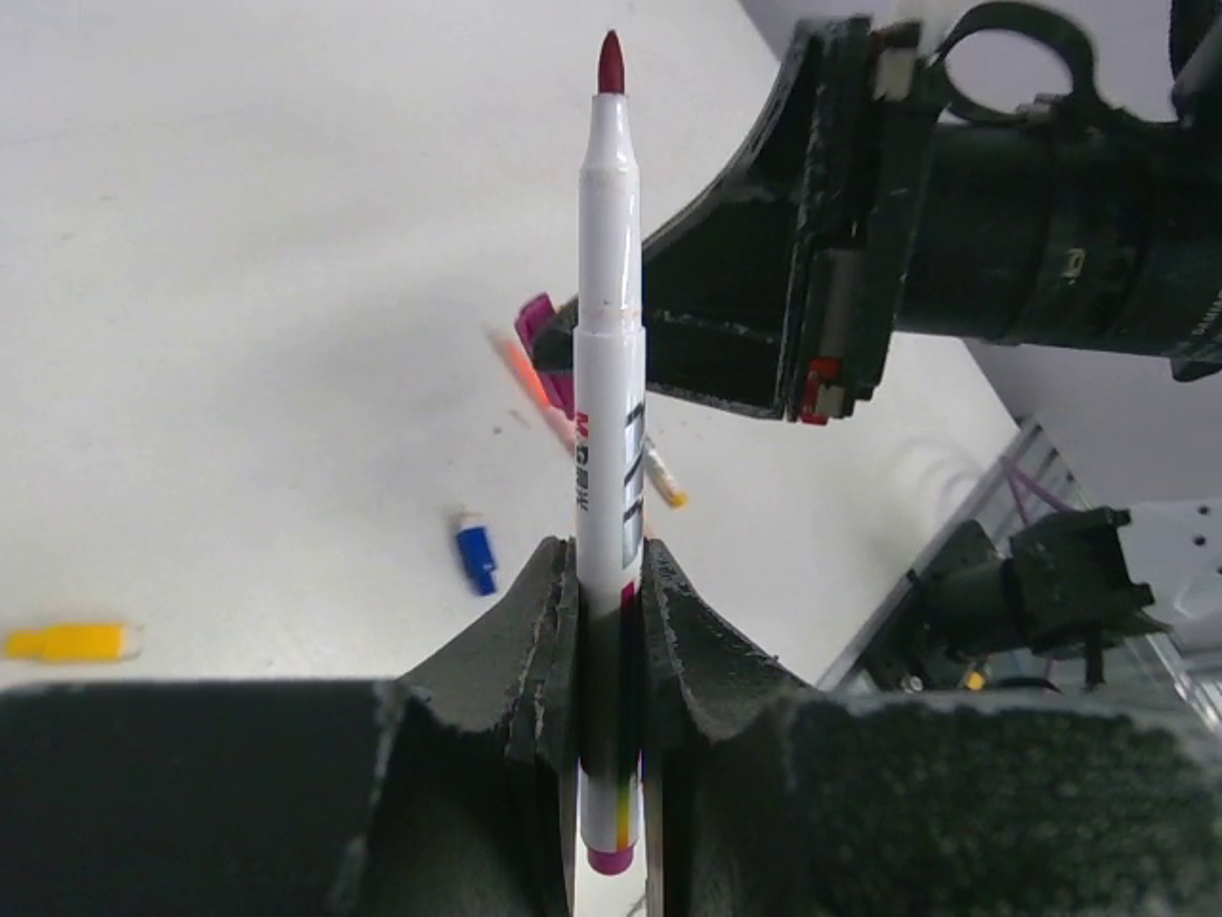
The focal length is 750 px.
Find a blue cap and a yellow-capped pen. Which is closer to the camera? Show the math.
Blue cap: pixel (472, 535), depth ≈ 36.4 cm
Yellow-capped pen: pixel (104, 640), depth ≈ 27.2 cm
Compare the depths: 27.2 < 36.4
Closer to the camera: yellow-capped pen
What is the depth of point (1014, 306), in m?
0.19
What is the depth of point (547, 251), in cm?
47.1
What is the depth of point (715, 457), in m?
0.48
